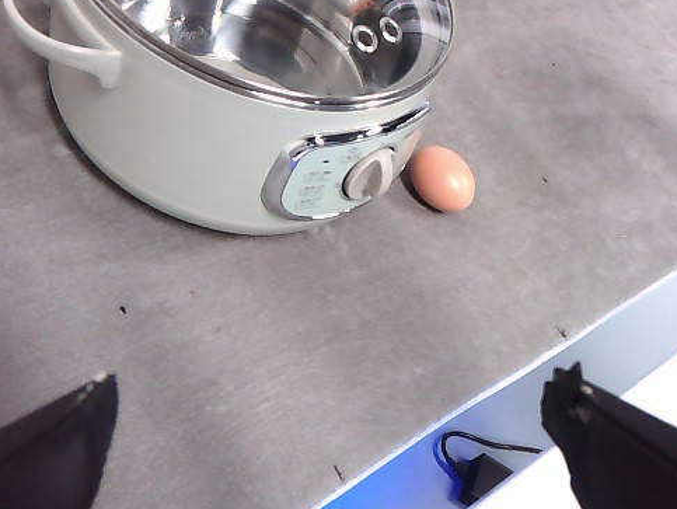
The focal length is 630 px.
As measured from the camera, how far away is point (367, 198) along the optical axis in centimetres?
41.2

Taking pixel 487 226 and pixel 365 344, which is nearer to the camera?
pixel 365 344

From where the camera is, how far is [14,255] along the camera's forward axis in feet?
1.238

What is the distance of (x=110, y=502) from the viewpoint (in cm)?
32.3

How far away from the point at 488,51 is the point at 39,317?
1.702ft

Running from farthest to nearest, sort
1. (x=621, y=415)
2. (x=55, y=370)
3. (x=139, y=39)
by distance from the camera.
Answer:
(x=55, y=370) > (x=139, y=39) > (x=621, y=415)

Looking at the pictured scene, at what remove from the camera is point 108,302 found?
38.1 cm

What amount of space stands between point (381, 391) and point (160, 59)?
0.238m

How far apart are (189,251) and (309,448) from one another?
0.487 feet

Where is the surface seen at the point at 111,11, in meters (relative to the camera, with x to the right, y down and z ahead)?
(-0.112, -0.119, 0.316)

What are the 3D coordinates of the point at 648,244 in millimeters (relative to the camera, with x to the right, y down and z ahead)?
(284, -9, 589)

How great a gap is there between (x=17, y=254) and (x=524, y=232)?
1.264ft

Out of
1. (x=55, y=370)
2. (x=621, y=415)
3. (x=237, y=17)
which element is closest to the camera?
(x=621, y=415)

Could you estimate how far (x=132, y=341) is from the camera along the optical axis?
372 millimetres

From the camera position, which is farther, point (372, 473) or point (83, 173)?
point (83, 173)

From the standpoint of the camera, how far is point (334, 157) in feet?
1.188

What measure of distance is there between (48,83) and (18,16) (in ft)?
0.497

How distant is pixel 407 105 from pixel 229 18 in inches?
6.64

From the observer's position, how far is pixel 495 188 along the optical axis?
56.0 cm

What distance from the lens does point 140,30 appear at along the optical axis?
1.030ft

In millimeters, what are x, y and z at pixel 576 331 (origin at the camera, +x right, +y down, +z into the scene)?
(186, 60, 499)

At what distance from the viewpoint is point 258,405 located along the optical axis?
0.377 metres

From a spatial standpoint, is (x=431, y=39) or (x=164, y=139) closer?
(x=164, y=139)
